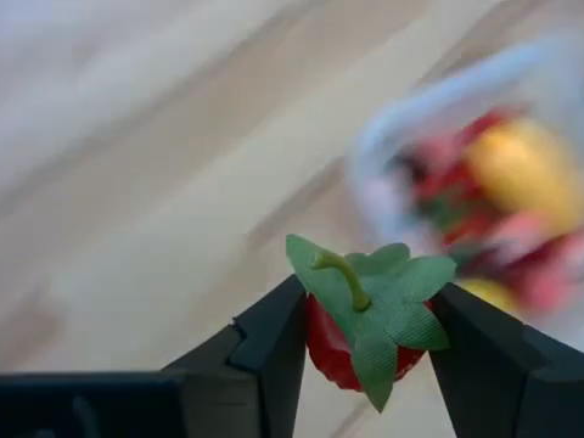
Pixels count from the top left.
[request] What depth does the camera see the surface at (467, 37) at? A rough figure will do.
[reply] The depth is 29 cm.
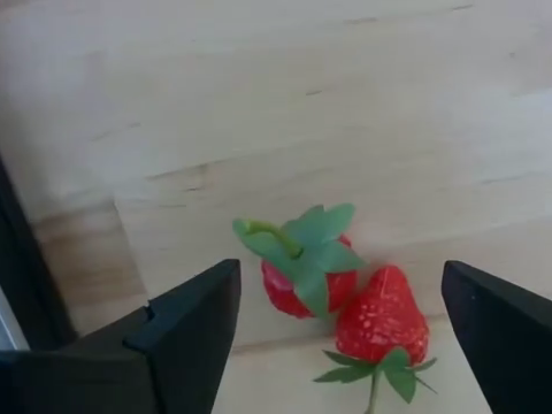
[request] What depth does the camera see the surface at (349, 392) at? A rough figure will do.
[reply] The depth is 15 cm.
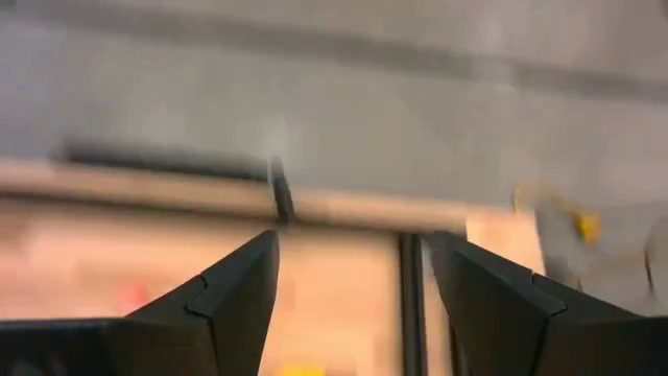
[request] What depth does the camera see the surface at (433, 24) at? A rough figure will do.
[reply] The depth is 62 cm.
